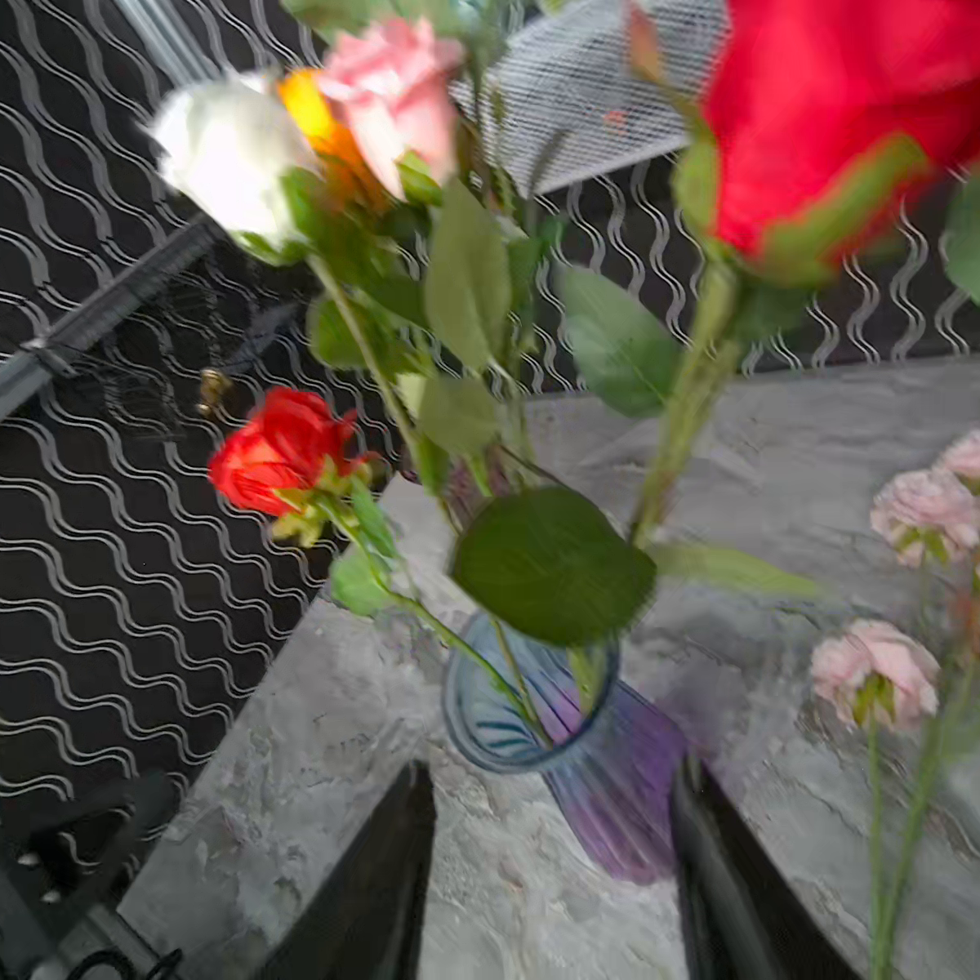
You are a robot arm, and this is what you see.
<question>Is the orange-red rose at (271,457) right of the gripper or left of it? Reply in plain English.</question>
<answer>In the photo, the orange-red rose at (271,457) is found to the left of the gripper.</answer>
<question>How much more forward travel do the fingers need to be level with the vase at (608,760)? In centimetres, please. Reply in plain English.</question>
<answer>The vase at (608,760) lies ahead of the gripper tips, along the gripper axis, by 15.0 centimetres.</answer>
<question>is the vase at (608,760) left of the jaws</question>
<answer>no</answer>
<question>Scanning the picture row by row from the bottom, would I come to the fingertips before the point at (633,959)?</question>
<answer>No.</answer>
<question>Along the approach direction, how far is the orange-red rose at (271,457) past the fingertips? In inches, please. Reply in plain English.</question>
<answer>Measured along the approach axis, the fingertips are short of the orange-red rose at (271,457) by 7.6 inches.</answer>
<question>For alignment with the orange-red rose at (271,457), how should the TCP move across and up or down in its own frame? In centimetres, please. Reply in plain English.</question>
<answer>To center the orange-red rose at (271,457) on the tool axis, the gripper moves 14.8 centimetres left and 2.8 centimetres down.</answer>
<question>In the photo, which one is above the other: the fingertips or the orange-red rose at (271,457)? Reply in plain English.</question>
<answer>In the photo, the orange-red rose at (271,457) is above the fingertips.</answer>
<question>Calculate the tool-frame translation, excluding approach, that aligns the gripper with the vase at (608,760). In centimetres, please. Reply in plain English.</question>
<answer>In the tool frame, pointing the fingers straight at the vase at (608,760) calls for a shift of 2.8 centimetres right and 18.3 centimetres down.</answer>
